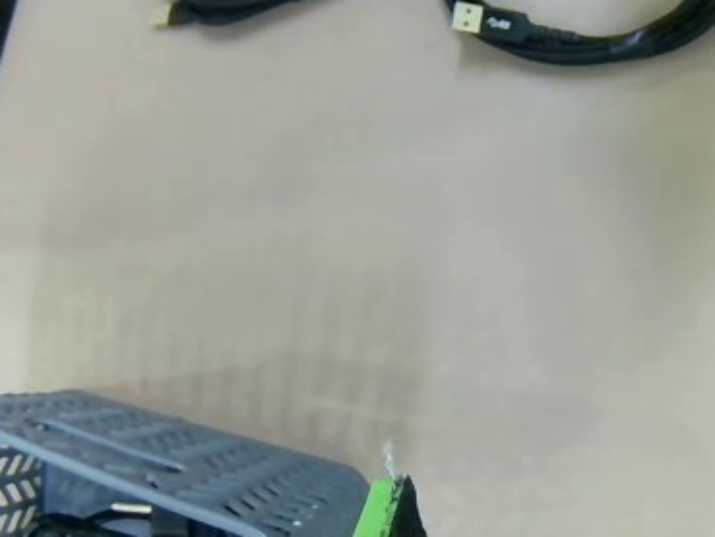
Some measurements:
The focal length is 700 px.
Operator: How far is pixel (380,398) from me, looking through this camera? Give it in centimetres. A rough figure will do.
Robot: 33 cm
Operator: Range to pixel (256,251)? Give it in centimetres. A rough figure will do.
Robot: 35 cm
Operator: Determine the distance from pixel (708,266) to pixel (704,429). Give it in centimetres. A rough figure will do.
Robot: 7 cm
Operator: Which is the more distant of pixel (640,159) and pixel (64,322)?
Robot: pixel (64,322)
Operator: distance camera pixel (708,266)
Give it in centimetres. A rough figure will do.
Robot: 29 cm
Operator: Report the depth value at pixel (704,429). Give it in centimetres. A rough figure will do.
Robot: 28 cm
